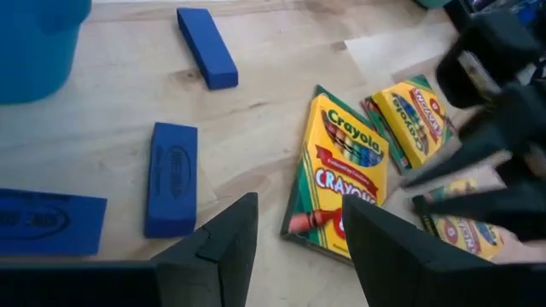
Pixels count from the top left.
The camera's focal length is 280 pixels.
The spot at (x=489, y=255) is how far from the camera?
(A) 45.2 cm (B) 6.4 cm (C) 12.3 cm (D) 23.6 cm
(D)
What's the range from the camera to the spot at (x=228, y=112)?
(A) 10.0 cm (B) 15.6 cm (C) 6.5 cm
(B)
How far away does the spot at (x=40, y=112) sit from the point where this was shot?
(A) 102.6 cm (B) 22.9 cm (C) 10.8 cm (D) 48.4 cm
(C)
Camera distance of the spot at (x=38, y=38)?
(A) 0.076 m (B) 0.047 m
(A)
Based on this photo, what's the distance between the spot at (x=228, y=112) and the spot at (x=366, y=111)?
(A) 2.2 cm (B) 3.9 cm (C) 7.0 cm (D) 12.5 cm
(D)
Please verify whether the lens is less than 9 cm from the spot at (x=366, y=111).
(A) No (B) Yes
(A)
